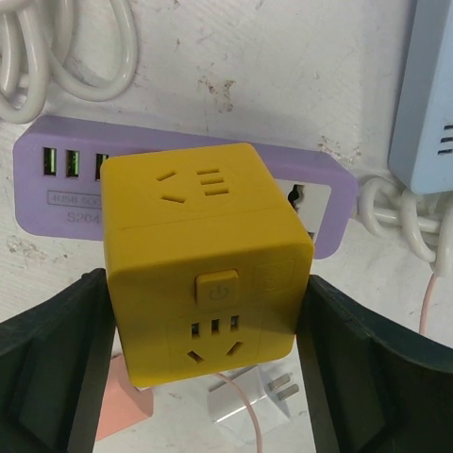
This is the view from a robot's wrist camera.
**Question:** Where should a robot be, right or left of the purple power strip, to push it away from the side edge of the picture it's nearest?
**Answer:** left

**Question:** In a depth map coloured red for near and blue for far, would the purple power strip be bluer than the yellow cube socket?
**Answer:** yes

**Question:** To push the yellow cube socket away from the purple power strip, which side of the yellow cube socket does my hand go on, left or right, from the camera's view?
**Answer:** left

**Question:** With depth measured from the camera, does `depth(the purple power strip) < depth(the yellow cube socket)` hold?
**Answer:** no

